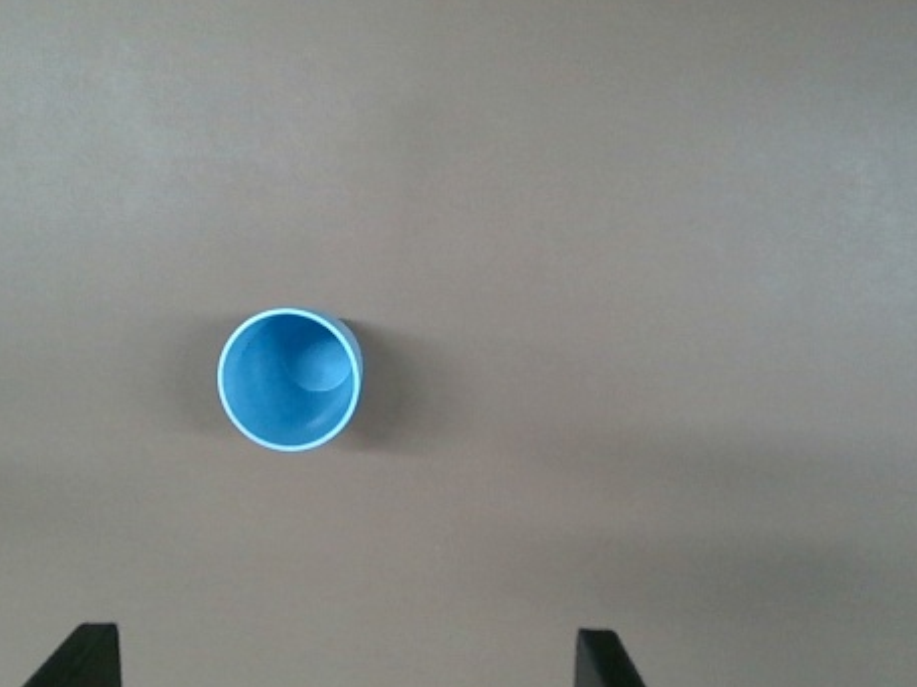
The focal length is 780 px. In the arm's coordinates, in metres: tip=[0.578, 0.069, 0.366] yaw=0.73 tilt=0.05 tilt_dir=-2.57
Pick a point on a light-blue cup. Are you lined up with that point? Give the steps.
Light-blue cup: at (291, 367)
Spot straight below the gripper: (414, 391)
Offset right in the picture ≈ -0.083 m
Offset up in the picture ≈ 0.017 m
Picture right, in the arm's axes = (cos(yaw), sin(yaw)) = (cos(0.73), sin(0.73)) = (0.745, 0.667)
Picture up, in the arm's axes = (-sin(yaw), cos(yaw)) = (-0.667, 0.745)
Move = offset right × picture right + offset up × picture up = -0.083 × (0.745, 0.667) + 0.017 × (-0.667, 0.745) = (-0.073, -0.043) m
New position = tip + move = (0.578, 0.069) + (-0.073, -0.043) = (0.505, 0.026) m
Distance to move = √((-0.073)² + (-0.043)²) = 0.085 m
Lined up (within 0.02 m)? 0.085 ≥ 0.02, so no
